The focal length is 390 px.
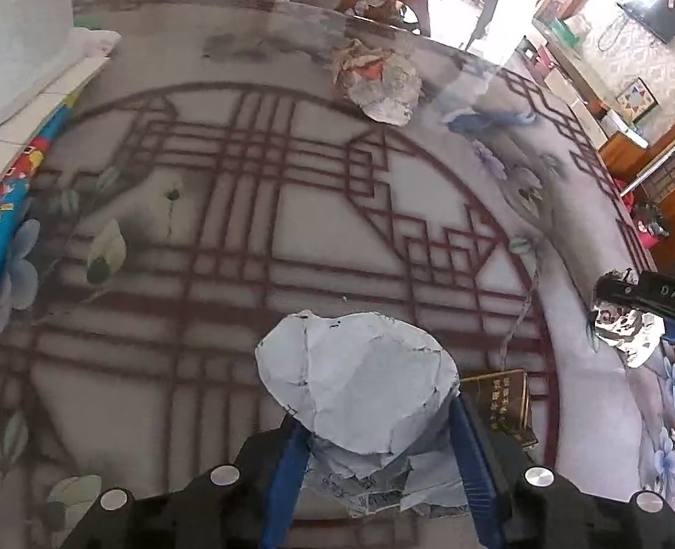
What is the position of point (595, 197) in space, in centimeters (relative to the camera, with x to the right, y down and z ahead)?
(30.5, -10.1, 38.1)

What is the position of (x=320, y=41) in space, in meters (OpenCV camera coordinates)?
(-0.026, -0.264, 0.378)

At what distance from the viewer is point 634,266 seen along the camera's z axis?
0.337 meters

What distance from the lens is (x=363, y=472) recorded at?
9.8cm

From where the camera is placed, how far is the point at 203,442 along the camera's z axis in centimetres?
16.0

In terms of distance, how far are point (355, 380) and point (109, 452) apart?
0.436ft

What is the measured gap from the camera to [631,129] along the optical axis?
182.6 cm

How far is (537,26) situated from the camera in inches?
104.76

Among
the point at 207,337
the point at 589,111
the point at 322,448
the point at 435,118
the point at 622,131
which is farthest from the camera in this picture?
the point at 589,111

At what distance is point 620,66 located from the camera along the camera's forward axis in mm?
2093

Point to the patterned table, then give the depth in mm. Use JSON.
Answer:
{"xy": [195, 238], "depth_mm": 214}

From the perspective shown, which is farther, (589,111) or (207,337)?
(589,111)

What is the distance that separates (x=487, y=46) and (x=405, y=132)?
33.5cm

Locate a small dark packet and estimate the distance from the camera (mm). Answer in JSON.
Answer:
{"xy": [502, 398], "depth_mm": 189}

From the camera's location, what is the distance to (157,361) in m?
0.173

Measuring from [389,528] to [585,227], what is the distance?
0.343 meters

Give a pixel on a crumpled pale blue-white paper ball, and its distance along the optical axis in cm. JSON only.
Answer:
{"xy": [358, 382], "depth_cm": 10.1}

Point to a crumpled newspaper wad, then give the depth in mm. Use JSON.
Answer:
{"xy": [380, 79], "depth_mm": 283}

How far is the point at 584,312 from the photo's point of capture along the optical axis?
27.1 cm

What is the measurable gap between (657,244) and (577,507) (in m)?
2.607

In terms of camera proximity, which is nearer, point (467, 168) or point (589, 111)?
point (467, 168)
